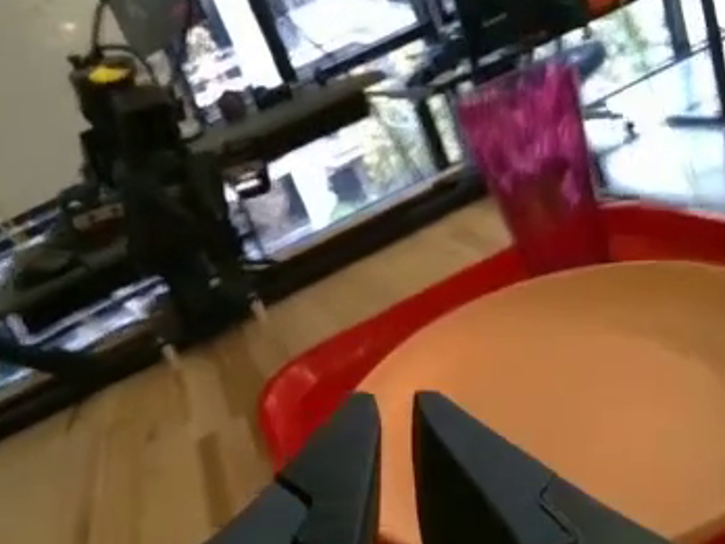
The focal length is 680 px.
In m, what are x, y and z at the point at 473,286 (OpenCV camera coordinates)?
(0.094, 0.013, 0.582)

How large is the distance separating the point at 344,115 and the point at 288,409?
30.00 inches

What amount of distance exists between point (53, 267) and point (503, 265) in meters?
0.782

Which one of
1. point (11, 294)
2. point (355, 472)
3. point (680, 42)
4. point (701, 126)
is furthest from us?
point (680, 42)

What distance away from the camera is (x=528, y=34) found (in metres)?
2.411

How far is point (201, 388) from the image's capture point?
63.0 cm

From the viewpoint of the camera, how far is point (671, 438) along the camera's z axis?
13.20 inches

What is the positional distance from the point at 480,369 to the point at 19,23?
10.223 feet

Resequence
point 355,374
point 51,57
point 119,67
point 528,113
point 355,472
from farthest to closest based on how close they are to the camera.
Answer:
point 51,57 → point 119,67 → point 355,374 → point 528,113 → point 355,472

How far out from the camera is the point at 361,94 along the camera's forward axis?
3.846 feet

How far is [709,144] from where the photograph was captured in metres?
3.072

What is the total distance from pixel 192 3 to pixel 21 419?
0.720m

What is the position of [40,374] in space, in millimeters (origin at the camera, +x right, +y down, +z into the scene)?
(-380, 121, 778)

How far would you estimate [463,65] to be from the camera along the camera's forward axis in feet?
8.078

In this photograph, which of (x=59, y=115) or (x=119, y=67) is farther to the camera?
(x=59, y=115)

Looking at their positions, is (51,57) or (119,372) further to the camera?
(51,57)

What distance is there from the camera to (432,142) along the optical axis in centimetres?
295.5

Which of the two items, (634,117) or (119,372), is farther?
(634,117)

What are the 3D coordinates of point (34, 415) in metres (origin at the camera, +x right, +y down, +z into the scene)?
(-0.361, 0.158, 0.721)

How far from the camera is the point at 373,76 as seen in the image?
118.0 cm

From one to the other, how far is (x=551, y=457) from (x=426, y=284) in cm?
31.0

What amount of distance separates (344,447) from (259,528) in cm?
2.2

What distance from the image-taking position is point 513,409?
0.409 m
